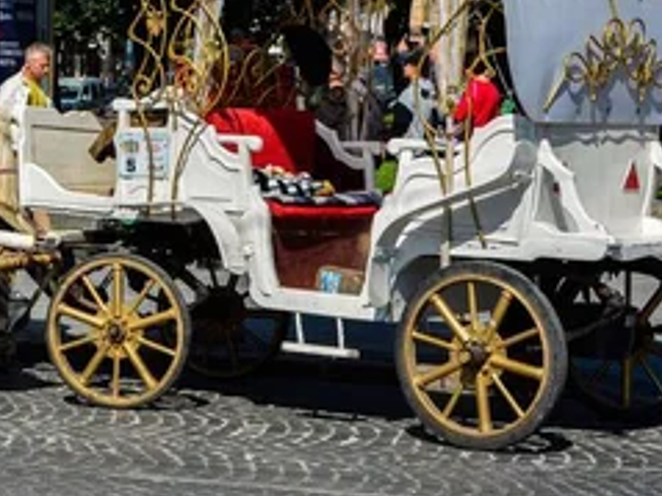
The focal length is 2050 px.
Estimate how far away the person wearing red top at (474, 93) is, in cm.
1019.5
